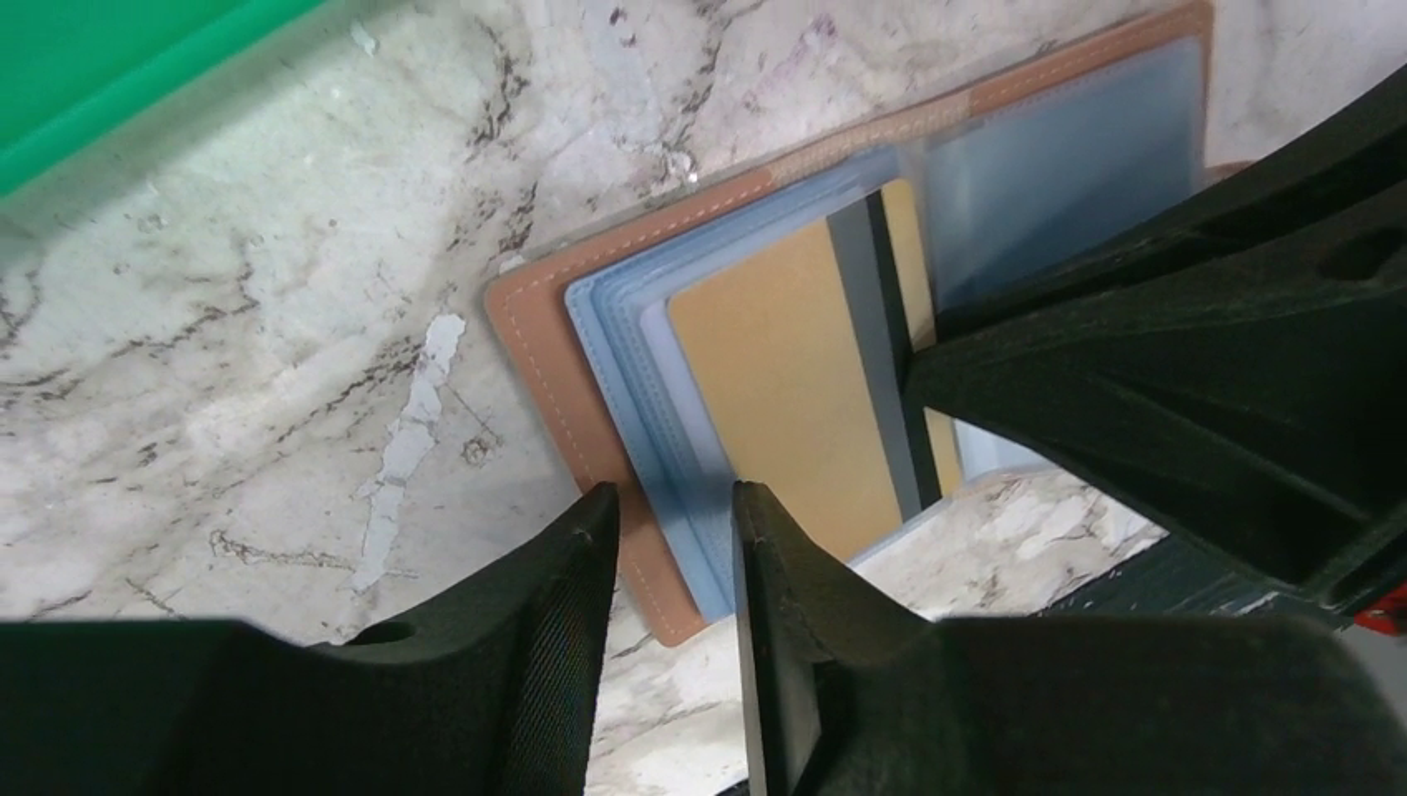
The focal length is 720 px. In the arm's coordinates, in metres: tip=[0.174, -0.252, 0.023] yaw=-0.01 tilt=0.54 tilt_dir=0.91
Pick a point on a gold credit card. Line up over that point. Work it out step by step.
Gold credit card: pixel (772, 382)
Going straight down, the gripper lands at: (668, 484)
Offset right in the image ≈ 0.023 m
Offset up in the image ≈ 0.020 m
Image right, in the arm's axes = (cos(yaw), sin(yaw)) = (cos(-0.01), sin(-0.01)) = (1.000, -0.010)
Image up, in the arm's axes = (-sin(yaw), cos(yaw)) = (0.010, 1.000)
Move = offset right × image right + offset up × image up = 0.023 × (1.000, -0.010) + 0.020 × (0.010, 1.000) = (0.023, 0.020) m
New position = tip + move = (0.174, -0.252) + (0.023, 0.020) = (0.197, -0.232) m
Distance to move = √(0.023² + 0.020²) = 0.030 m
Lined up before moving (within 0.02 m)? 0.030 ≥ 0.02, so no
